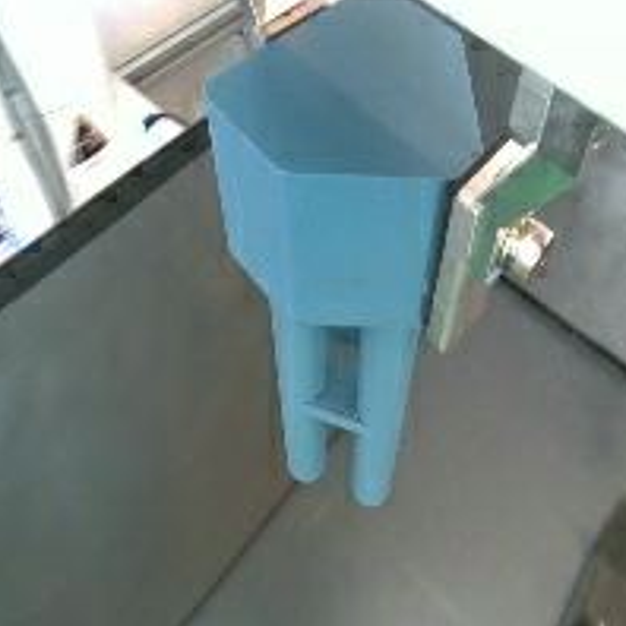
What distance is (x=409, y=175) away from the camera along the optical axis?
125 mm

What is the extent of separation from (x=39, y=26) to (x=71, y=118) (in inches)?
2.62

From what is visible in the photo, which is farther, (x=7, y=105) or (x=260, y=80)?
(x=7, y=105)

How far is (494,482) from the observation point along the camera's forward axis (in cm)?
41.5

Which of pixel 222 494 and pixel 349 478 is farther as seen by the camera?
pixel 349 478

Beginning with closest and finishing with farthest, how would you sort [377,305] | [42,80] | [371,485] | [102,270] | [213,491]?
[377,305], [371,485], [102,270], [213,491], [42,80]

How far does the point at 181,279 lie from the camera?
0.37 metres

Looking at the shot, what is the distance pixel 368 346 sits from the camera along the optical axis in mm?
173

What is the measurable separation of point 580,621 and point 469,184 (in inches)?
10.91

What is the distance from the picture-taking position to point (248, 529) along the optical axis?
39.2 cm

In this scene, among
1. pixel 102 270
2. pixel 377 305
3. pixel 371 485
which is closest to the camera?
pixel 377 305

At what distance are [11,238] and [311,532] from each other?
37.6 cm

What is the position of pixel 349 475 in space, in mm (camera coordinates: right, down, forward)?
(32, 106, 424)

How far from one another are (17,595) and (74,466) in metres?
0.07

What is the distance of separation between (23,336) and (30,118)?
18.8cm

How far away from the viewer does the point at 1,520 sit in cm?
31.0

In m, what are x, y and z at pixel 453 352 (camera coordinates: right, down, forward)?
(0.139, 0.029, 0.482)

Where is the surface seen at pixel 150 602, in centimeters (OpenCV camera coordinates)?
(-11.6, 15.5, 35.3)

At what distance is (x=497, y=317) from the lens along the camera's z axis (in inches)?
19.78

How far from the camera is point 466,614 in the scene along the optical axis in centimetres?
36.4

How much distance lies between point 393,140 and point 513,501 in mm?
348

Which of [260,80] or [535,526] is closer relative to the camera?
[260,80]

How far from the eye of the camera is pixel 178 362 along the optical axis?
0.37 m
